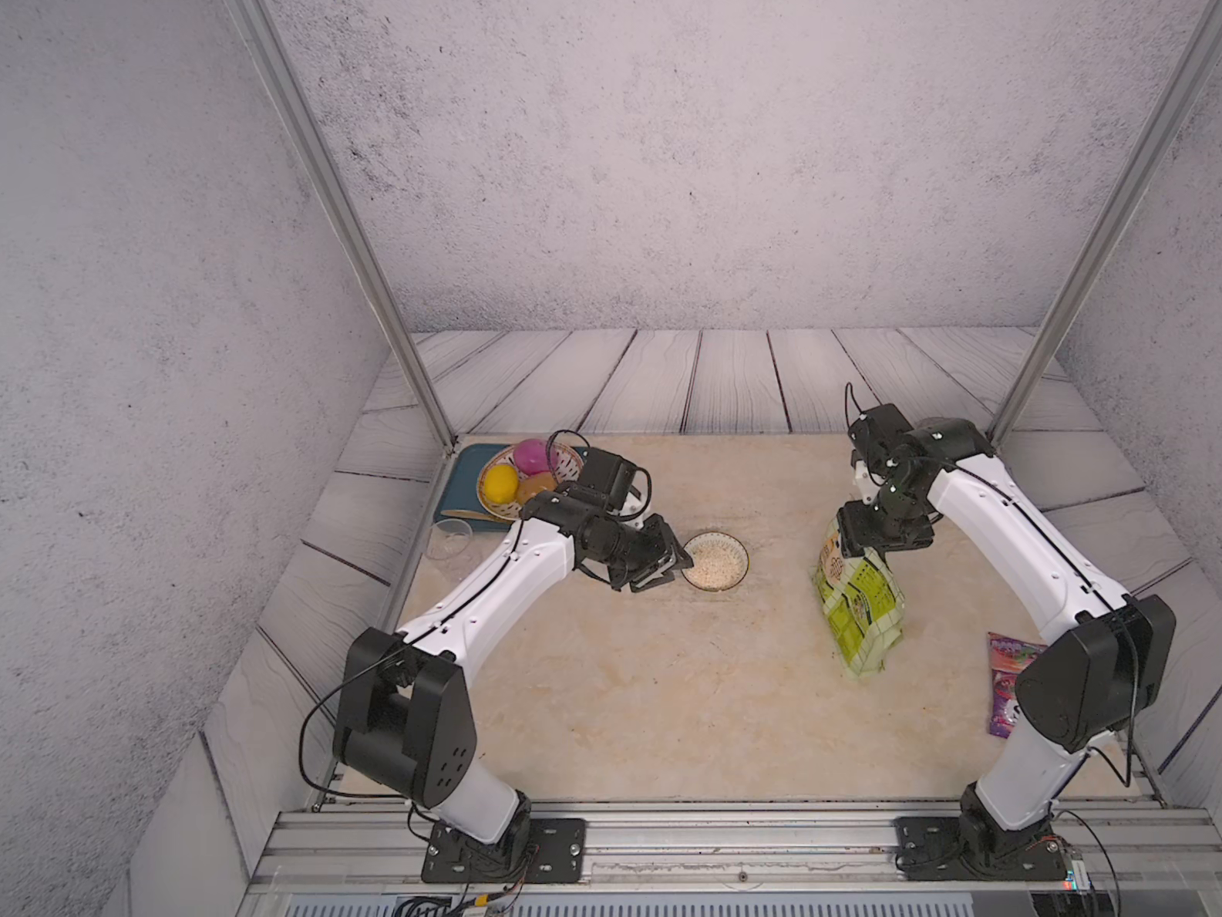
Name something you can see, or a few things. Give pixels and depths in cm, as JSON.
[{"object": "magenta toy fruit", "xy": [531, 456], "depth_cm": 111.7}, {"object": "yellow toy lemon", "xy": [501, 480], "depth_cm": 109.4}, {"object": "patterned fruit plate", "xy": [568, 455], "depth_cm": 116.2}, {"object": "clear drinking glass", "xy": [446, 538], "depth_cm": 103.0}, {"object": "teal placemat", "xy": [458, 491], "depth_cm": 113.7}, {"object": "aluminium base rail", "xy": [629, 849], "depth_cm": 75.8}]
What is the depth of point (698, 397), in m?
1.198
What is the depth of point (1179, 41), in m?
0.750
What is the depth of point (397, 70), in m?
0.775
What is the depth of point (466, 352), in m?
1.113
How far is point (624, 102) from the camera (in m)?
0.803
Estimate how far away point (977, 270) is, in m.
0.990
